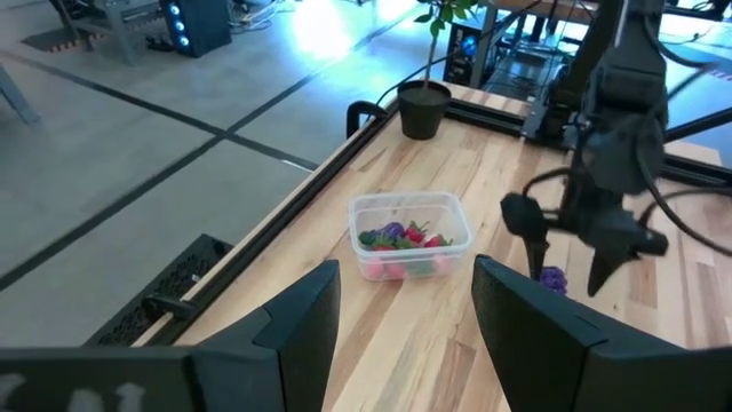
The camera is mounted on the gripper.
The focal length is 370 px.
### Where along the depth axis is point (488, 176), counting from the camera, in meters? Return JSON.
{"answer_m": 0.78}

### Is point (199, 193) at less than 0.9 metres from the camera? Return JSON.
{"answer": false}

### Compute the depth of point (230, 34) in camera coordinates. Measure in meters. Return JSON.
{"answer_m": 3.57}

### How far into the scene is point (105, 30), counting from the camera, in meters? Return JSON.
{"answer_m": 3.10}

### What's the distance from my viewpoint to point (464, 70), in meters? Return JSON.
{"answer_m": 2.72}

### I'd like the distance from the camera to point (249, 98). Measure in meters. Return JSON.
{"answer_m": 2.74}

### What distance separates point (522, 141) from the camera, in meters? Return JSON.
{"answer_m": 0.88}

